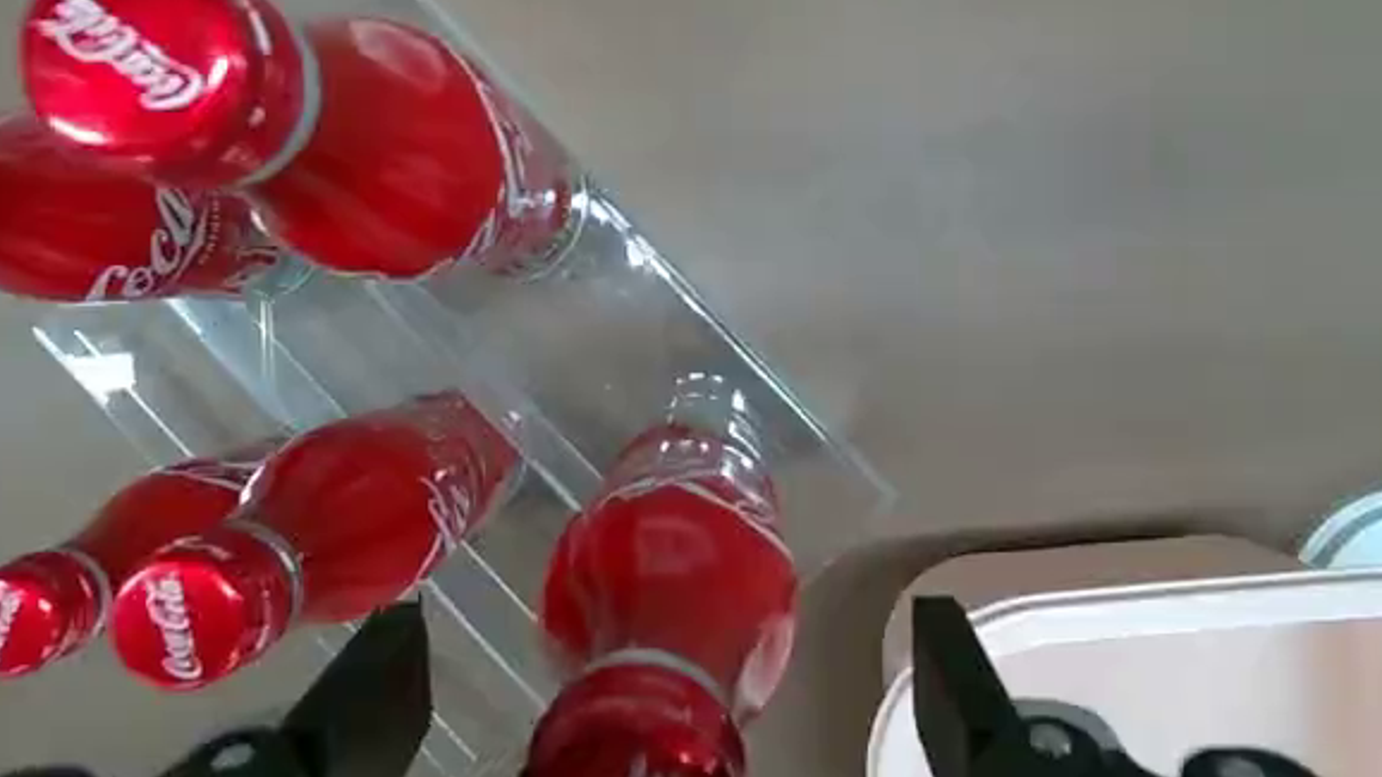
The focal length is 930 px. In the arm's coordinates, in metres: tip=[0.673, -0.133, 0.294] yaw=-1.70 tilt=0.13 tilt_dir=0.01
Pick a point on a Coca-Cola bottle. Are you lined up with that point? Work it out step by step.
Coca-Cola bottle: at (653, 668)
Where the gripper would land: (676, 612)
Offset right in the image: about -0.001 m
Offset up in the image: about 0.005 m (measured parallel to the ground, though from here the point appears below the landing spot)
Image right, in the arm's axes = (cos(yaw), sin(yaw)) = (cos(-1.70), sin(-1.70)) = (-0.129, -0.992)
Image up, in the arm's axes = (-sin(yaw), cos(yaw)) = (0.992, -0.129)
Move = offset right * image right + offset up * image up = -0.001 * (-0.129, -0.992) + 0.005 * (0.992, -0.129) = (0.005, 0.000) m
Goal = tip + move = (0.673, -0.133) + (0.005, 0.000) = (0.678, -0.133) m
Distance to move = sqrt(0.005^2 + 0.000^2) = 0.005 m
Lined up (within 0.02 m)? 0.005 < 0.02, so yes
